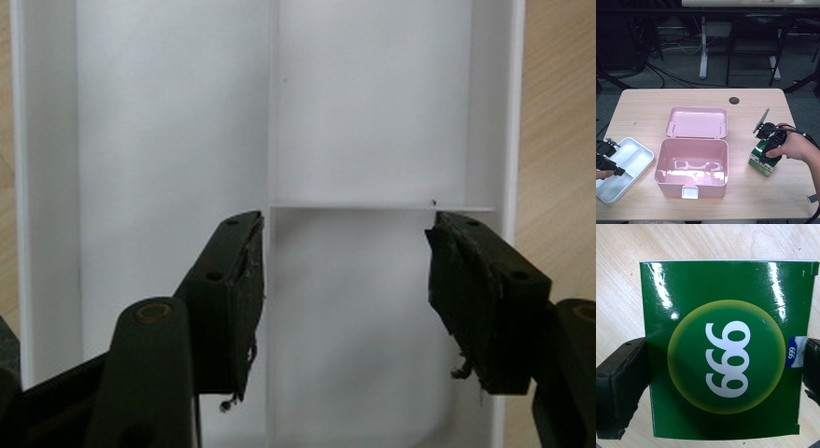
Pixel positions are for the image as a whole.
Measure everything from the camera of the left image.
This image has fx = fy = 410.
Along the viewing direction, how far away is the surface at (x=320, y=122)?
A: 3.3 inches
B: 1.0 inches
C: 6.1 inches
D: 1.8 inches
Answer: C
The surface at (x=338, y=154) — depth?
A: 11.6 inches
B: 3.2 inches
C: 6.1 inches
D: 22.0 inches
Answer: C
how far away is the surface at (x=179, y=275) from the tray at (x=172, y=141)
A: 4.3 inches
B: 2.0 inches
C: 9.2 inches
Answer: B
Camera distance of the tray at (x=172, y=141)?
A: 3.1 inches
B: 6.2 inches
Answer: B
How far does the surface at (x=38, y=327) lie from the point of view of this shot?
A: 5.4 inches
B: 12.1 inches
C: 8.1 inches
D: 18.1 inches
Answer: A
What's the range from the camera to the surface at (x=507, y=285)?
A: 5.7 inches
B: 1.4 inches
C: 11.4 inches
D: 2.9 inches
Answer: D
